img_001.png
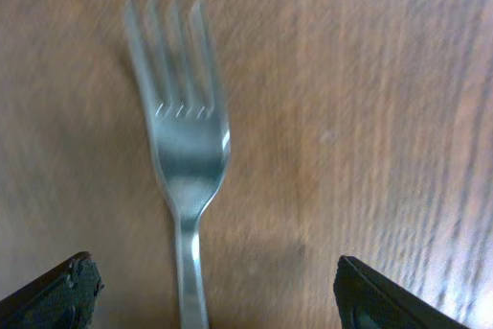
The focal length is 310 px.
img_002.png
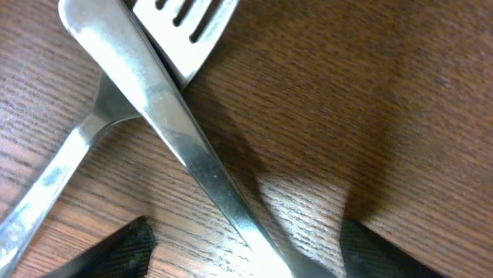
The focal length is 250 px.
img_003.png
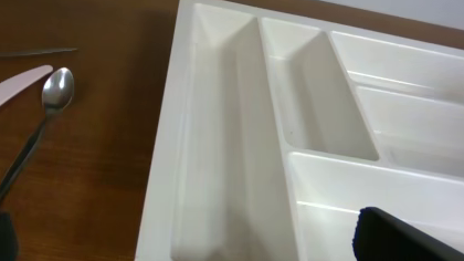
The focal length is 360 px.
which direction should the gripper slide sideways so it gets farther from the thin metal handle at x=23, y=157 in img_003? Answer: right
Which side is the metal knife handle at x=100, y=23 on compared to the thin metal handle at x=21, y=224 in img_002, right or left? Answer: right
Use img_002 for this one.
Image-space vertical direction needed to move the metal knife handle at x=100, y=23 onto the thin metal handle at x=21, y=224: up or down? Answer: down
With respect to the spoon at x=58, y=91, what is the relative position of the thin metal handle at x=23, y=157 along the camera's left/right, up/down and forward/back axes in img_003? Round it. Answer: left: 1 cm, down: 5 cm and back: 4 cm
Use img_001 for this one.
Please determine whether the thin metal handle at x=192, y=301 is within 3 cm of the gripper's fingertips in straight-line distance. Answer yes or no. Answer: no
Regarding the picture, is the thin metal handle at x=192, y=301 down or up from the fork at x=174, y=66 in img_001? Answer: down
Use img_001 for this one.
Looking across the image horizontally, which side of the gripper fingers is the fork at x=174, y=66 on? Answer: left
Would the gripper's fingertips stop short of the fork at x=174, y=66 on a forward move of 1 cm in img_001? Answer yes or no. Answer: yes
